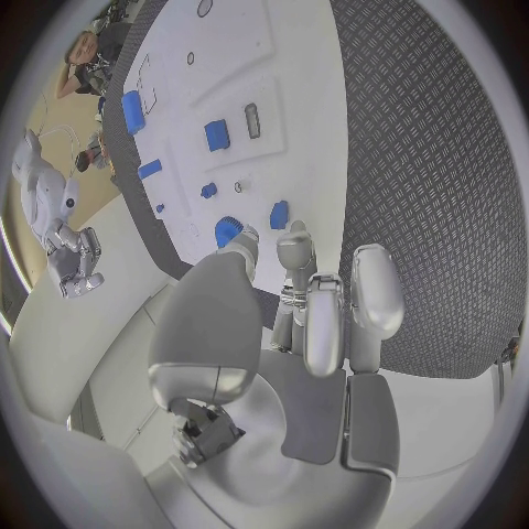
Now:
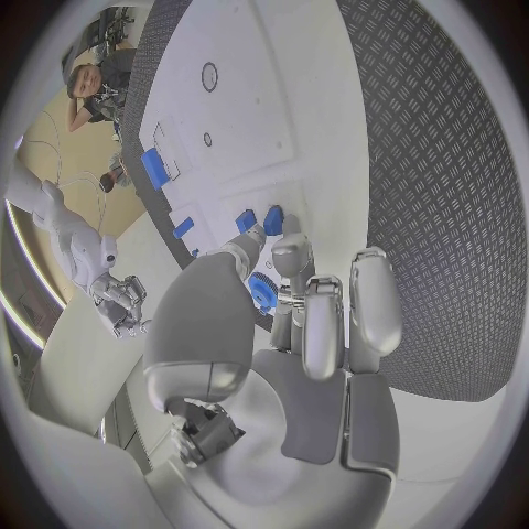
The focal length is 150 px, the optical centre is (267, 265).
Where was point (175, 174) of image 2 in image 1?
[151, 104]
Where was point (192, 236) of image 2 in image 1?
[157, 184]
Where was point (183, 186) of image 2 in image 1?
[157, 126]
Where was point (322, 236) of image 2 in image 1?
[301, 139]
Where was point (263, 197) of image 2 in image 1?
[239, 103]
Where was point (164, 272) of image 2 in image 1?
[132, 261]
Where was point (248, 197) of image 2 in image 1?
[222, 108]
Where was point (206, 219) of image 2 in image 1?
[175, 158]
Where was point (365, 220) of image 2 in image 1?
[347, 115]
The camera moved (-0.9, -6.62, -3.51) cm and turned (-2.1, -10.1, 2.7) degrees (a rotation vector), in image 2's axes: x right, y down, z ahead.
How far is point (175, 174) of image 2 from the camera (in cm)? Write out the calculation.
Match in image 1: (151, 104)
Lens distortion: too large to triangulate
Depth by eye ≈ 17.3 cm
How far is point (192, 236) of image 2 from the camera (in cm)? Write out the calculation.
Match in image 1: (157, 184)
Lens distortion: too large to triangulate
Depth by eye ≈ 27.8 cm
